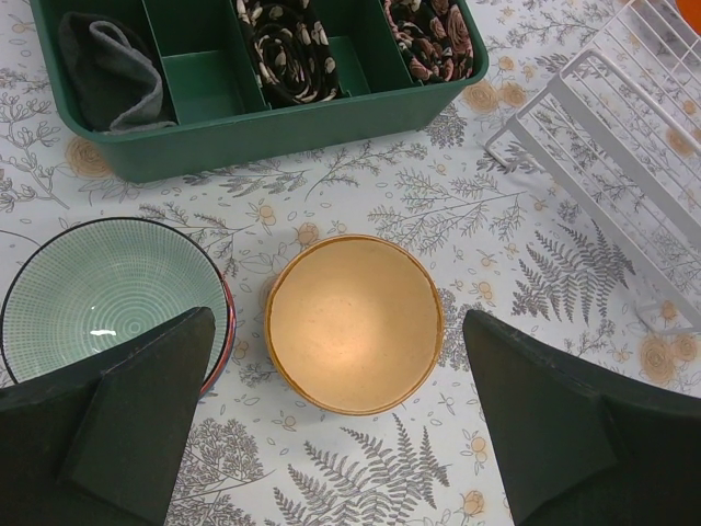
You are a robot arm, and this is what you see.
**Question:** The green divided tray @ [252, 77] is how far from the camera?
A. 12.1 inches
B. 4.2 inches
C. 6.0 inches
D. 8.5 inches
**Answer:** A. 12.1 inches

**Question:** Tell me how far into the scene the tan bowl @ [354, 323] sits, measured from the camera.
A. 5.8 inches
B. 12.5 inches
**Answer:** B. 12.5 inches

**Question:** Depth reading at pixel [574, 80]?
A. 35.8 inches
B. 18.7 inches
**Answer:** B. 18.7 inches

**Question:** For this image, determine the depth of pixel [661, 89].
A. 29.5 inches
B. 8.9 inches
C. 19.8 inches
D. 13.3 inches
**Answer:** C. 19.8 inches

